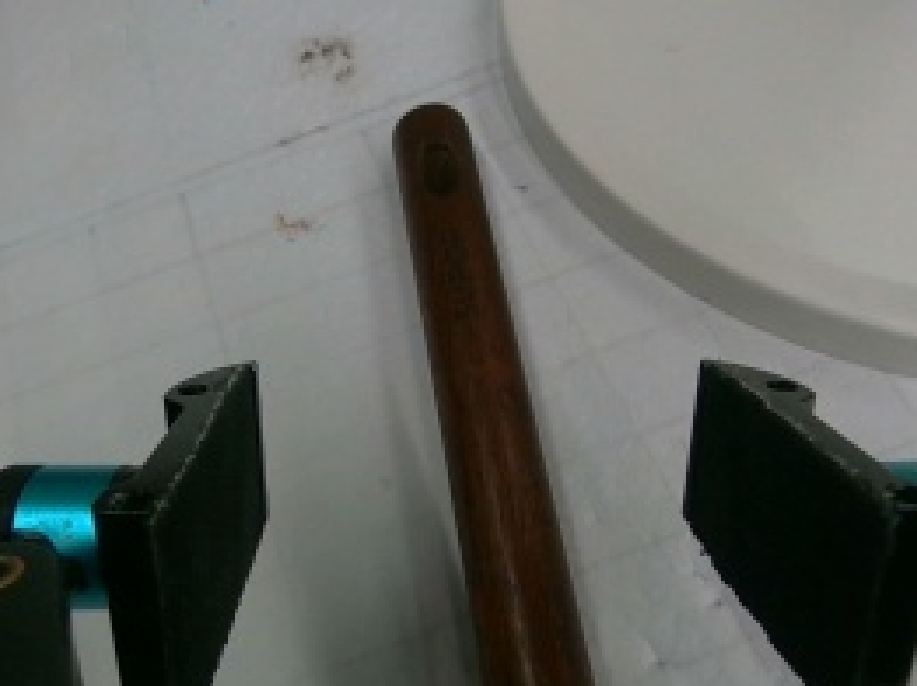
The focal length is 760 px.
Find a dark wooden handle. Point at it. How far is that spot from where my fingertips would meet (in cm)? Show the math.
Where the fingertips would meet: at (459, 431), depth ≈ 11.2 cm
Dark wooden handle: at (526, 610), depth ≈ 11.9 cm
Forward = object depth − fingertip depth = 11.9 − 11.2 = 0.7 cm
Right of the fingertips ≈ 1.1 cm
Down from the fingertips ≈ 2.8 cm
Distance = √(forward² + right² + down²) = √(0.7² + 1.1² + 2.8²) = 3.1 cm
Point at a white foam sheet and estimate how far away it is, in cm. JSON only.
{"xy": [50, 229], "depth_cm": 18.9}
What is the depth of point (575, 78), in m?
0.171
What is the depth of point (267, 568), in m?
0.143
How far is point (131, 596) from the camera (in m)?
0.067
